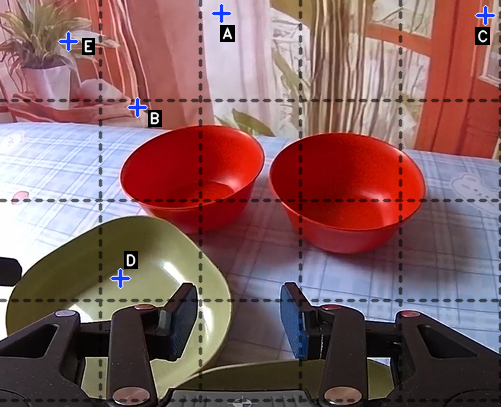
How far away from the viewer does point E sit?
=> Around 49.6 centimetres
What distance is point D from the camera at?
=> Around 25.7 centimetres
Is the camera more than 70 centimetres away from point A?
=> No
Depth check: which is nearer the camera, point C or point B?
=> Point C
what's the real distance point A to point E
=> Around 27.9 centimetres
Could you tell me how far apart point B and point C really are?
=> Around 51.9 centimetres
